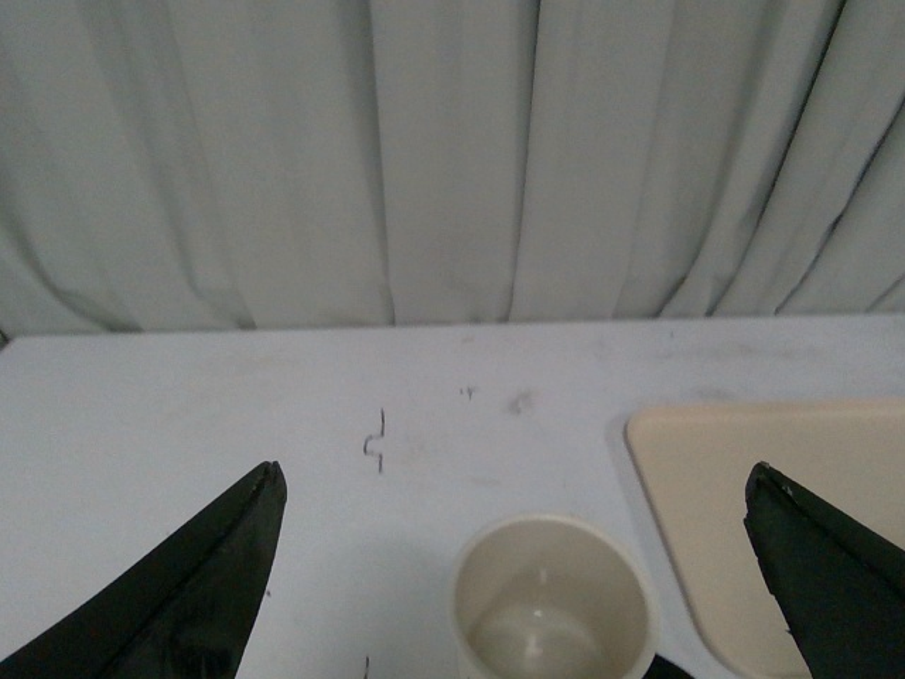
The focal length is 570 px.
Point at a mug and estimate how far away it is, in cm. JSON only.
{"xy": [555, 601], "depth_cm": 32.8}
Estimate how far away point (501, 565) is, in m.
0.299
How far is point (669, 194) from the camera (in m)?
0.512
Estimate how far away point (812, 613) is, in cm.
8.3
